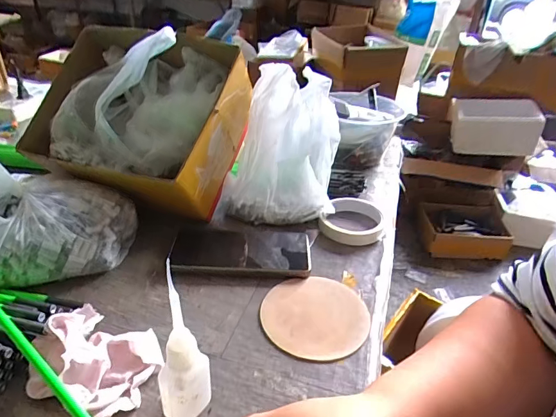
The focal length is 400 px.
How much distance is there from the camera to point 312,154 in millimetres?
571

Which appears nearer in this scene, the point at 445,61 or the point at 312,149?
the point at 312,149

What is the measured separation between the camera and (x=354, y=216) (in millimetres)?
558

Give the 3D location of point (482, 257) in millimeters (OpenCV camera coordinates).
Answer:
(811, 195, 1575)

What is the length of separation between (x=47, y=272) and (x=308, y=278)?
271mm

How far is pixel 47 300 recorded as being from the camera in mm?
394

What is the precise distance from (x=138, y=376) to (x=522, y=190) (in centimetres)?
176.4

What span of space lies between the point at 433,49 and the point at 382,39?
58.1 cm

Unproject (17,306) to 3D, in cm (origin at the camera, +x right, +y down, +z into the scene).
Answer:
(-23.4, 8.8, 35.7)

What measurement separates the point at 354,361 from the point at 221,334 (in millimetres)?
125

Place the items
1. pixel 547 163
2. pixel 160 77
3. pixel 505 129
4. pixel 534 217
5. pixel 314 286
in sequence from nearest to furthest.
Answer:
pixel 314 286 < pixel 160 77 < pixel 505 129 < pixel 534 217 < pixel 547 163

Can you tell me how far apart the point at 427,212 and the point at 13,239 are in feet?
4.97

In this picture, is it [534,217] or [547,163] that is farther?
[547,163]

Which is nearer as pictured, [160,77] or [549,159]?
[160,77]

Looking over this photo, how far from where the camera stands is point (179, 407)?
0.29m

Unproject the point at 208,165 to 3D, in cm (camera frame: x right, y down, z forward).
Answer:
(-8.4, -5.2, 48.2)

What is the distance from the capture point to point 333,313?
408 millimetres

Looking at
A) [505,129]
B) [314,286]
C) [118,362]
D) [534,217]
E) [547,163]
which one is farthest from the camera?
[547,163]

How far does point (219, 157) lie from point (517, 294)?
0.35m

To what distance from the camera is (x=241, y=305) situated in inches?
16.12

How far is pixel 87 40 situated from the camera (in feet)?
1.72

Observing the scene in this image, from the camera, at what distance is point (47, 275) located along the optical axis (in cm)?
40.4

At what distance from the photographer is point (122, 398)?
302mm
